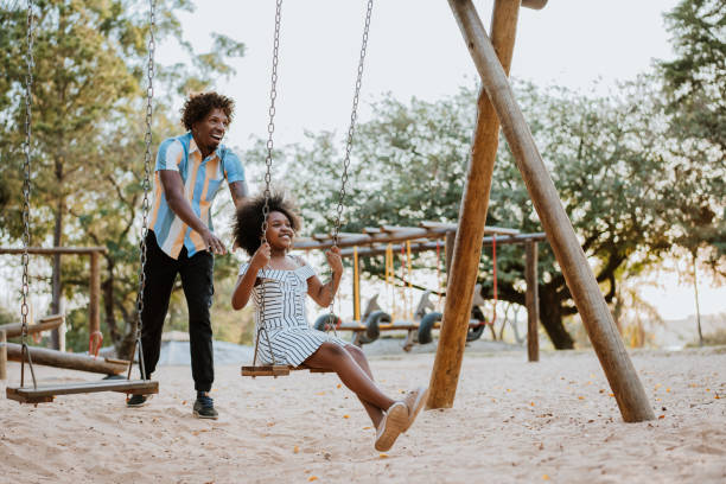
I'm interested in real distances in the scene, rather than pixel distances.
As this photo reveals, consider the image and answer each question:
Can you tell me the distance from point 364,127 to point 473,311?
8.72 m

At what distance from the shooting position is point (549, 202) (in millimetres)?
3367

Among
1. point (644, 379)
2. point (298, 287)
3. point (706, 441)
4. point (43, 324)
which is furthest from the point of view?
point (43, 324)

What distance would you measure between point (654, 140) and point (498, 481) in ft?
48.0

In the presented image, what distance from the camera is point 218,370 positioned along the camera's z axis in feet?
33.9

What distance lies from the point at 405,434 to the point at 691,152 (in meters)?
13.5

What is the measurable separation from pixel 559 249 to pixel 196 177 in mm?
2001

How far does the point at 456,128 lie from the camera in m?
16.5

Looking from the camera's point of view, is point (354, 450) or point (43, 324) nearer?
point (354, 450)

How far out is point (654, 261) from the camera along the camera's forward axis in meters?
16.4

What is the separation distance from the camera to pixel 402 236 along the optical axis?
9820 millimetres

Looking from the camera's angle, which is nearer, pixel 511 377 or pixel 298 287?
pixel 298 287

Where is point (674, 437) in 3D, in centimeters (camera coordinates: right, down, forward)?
(124, 78, 276)

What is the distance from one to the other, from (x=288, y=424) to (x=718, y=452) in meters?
2.69

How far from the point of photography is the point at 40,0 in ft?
48.1

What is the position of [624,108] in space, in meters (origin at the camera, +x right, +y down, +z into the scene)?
(5.99, -3.06, 15.90)

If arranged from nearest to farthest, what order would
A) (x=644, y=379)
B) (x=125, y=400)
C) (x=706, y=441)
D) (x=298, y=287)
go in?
(x=706, y=441) → (x=298, y=287) → (x=125, y=400) → (x=644, y=379)

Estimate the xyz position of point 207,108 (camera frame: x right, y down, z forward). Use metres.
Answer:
(-0.88, -0.75, 3.92)

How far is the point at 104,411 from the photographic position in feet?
14.1

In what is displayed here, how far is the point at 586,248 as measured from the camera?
16.0 metres

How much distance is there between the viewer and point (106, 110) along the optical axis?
599 inches

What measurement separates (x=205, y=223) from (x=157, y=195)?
0.34m
